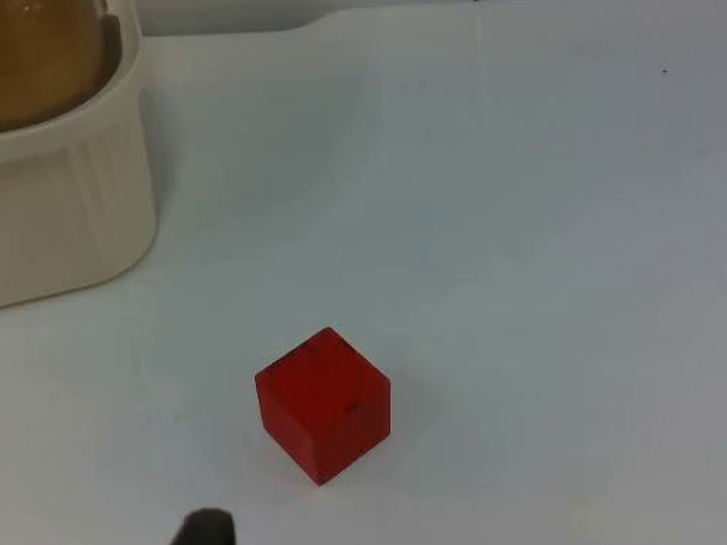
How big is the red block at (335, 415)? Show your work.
True size ≈ 6.5 cm
Endpoints: (288, 353), (364, 453)
Apparent size = √((364 - 288)² + (453 - 353)²) = 126 px
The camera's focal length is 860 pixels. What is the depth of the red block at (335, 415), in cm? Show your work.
Depth = focal length · true size / apparent size = 860 · 6.5 / 126 = 44.4 cm
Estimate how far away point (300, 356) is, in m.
0.43
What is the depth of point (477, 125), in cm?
61.2
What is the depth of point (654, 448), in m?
0.43
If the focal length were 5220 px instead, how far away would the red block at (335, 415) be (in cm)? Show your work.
Depth = focal length · true size / apparent size = 5220 · 6.5 / 126 = 269.3 cm
